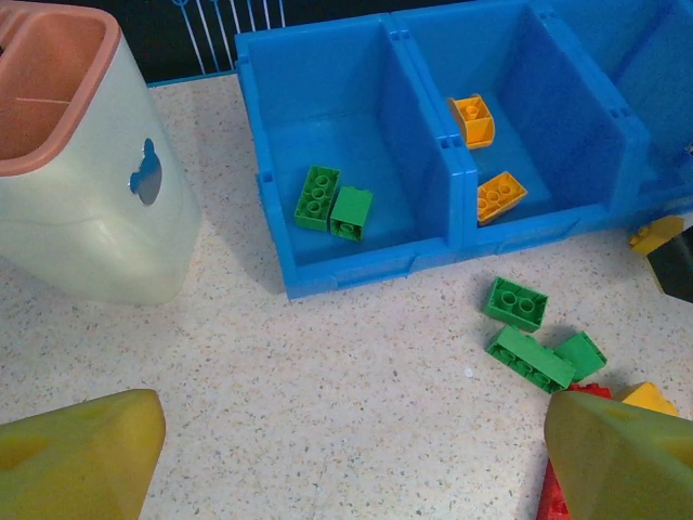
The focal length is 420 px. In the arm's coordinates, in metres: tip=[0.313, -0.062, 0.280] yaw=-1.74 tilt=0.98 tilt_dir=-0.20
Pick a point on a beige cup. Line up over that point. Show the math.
Beige cup: at (97, 233)
Spot straight below the gripper: (339, 468)
Gap right in the image ≈ -0.160 m
Gap up in the image ≈ 0.130 m
Image right, in the arm's axes = (cos(yaw), sin(yaw)) = (cos(-1.74), sin(-1.74)) = (-0.168, -0.986)
Image up, in the arm's axes = (-sin(yaw), cos(yaw)) = (0.986, -0.168)
Move = gap right × image right + gap up × image up = -0.160 × (-0.168, -0.986) + 0.130 × (0.986, -0.168) = (0.155, 0.136) m
Target = tip + move = (0.313, -0.062) + (0.155, 0.136) = (0.468, 0.074) m
Distance to move = √(0.155² + 0.136²) = 0.206 m
Lined up already (within 0.02 m)? 0.206 ≥ 0.02, so no
